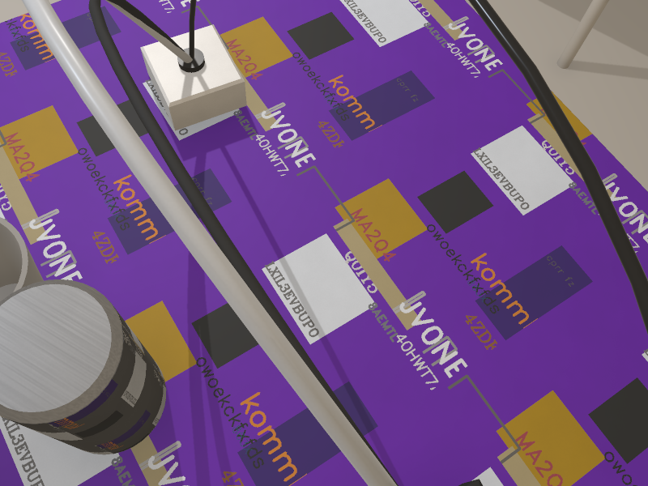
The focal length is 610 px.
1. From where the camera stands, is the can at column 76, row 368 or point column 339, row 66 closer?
The can at column 76, row 368
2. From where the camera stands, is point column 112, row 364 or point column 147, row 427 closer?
Point column 112, row 364
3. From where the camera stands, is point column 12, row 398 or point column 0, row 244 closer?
Point column 12, row 398
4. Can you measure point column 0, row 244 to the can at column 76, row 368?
141 mm
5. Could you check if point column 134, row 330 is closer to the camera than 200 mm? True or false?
False
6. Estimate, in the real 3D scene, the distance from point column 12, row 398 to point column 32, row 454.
127 mm
